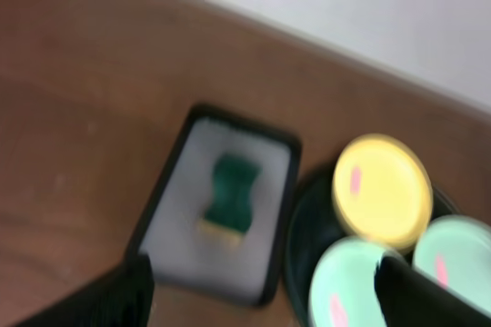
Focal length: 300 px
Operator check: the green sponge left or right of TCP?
The green sponge? left.
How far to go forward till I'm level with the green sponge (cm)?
Roughly 26.4 centimeters ahead of the tips.
